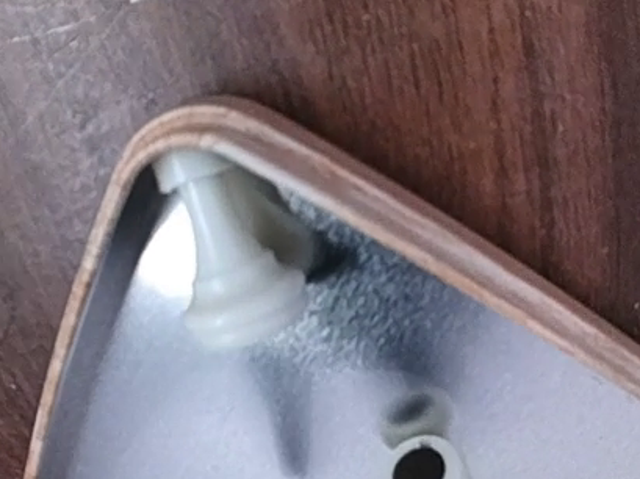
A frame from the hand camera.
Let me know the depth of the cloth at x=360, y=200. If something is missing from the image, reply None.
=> None
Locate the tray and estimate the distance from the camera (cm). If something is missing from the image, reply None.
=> x=473, y=270, 6.5 centimeters
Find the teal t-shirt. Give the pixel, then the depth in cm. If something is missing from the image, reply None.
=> None
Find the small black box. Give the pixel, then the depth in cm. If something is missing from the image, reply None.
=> None
